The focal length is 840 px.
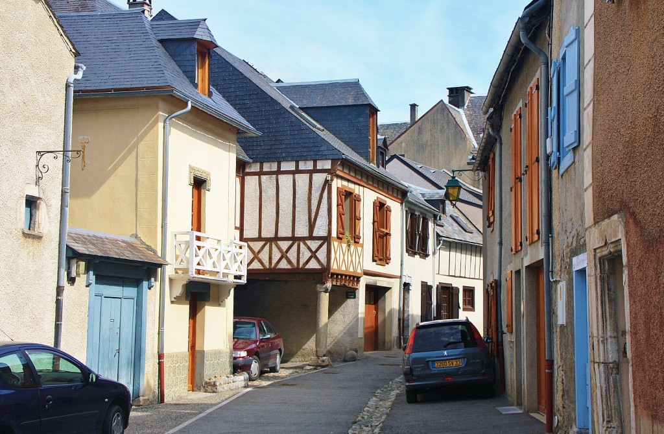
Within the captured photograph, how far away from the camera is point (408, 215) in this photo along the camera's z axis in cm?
3162

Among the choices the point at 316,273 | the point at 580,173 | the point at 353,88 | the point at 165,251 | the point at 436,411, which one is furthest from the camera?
the point at 353,88

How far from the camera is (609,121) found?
6832 millimetres

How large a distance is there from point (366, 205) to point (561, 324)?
18.1m

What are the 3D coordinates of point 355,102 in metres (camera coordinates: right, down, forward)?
(0.77, -3.83, 27.88)

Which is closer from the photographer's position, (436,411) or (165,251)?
(436,411)

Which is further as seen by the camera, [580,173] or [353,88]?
[353,88]

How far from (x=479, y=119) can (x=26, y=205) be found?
3736cm

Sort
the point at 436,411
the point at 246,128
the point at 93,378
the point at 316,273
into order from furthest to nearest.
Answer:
the point at 316,273
the point at 246,128
the point at 436,411
the point at 93,378

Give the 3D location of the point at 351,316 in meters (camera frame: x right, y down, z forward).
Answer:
(0.62, 3.13, 26.41)

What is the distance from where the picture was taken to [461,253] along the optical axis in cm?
3825

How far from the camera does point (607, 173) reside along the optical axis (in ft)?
22.7

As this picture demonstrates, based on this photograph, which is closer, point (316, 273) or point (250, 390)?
point (250, 390)

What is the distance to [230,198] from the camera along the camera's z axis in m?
19.1

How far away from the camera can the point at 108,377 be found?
14.2 m

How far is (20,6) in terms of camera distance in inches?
471

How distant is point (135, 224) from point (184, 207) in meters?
1.29

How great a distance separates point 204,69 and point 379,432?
416 inches

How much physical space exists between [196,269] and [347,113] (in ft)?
41.5

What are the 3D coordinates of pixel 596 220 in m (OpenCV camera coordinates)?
(2.31, 0.03, 7.30)

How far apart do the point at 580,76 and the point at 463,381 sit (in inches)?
290

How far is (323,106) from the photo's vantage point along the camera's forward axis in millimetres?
28141

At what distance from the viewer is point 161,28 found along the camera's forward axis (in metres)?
18.7
